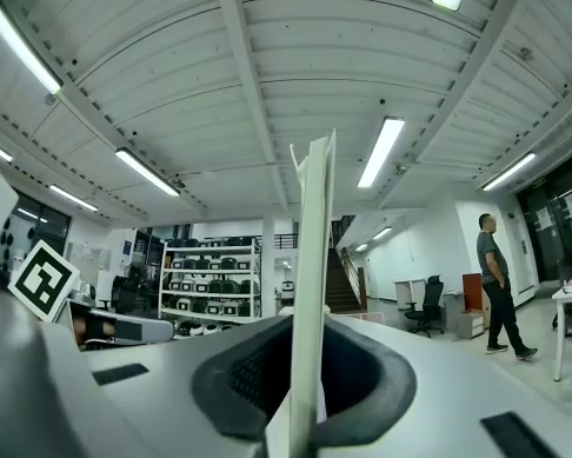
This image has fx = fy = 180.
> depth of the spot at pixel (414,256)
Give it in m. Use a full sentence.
The distance from the camera to the spot at pixel (414,256) is 3.695 metres.
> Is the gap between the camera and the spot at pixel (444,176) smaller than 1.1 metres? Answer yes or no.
No.
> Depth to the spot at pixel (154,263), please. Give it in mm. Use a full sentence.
Measured from the camera, the spot at pixel (154,263) is 6483 millimetres away.
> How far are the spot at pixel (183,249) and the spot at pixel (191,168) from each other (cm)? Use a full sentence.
As the crow flies, the spot at pixel (183,249) to the spot at pixel (191,168) is 166.7 centimetres.
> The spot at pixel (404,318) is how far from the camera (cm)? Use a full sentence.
In camera coordinates, the spot at pixel (404,318) has a depth of 324.1 centimetres.
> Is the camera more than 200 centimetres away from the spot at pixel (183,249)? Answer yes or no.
Yes.
